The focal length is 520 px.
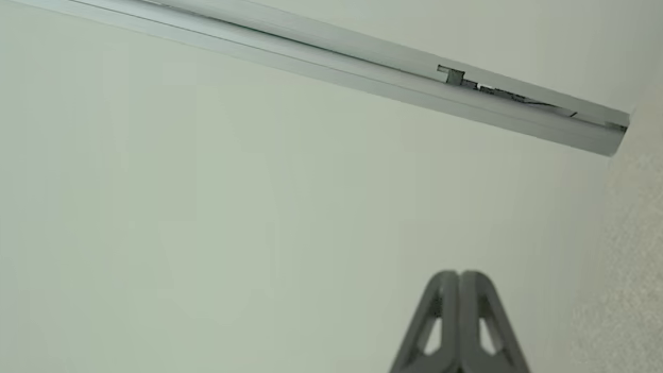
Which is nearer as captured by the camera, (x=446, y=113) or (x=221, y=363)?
(x=446, y=113)

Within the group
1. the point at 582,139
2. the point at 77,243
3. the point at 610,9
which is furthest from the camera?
the point at 77,243

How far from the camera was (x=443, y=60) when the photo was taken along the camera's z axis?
26.03 inches

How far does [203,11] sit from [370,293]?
0.457 m

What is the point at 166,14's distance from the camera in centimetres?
72.0

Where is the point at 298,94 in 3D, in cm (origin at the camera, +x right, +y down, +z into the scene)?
(-3.9, -11.7, 72.3)

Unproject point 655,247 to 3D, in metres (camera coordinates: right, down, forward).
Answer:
(0.178, 0.031, 0.259)

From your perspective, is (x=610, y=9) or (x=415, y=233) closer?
(x=610, y=9)

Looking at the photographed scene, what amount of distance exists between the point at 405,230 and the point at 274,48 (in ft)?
0.984

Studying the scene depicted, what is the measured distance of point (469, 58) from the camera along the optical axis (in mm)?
654

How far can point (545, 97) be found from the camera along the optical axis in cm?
65.2

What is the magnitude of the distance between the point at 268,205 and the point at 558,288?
1.529 ft

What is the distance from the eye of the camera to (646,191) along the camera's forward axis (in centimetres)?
29.4

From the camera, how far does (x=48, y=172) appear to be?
0.868 meters

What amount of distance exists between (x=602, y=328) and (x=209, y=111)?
598 mm

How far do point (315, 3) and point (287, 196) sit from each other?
0.877 feet

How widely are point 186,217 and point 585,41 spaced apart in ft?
2.022

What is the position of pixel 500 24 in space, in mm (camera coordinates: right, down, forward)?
(200, -195, 625)

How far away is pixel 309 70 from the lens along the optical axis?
707 millimetres

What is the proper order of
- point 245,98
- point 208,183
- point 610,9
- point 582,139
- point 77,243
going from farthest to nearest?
point 77,243
point 208,183
point 245,98
point 582,139
point 610,9

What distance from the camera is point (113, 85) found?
0.778 metres

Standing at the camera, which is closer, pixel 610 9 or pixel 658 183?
pixel 658 183

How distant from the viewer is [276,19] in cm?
68.8
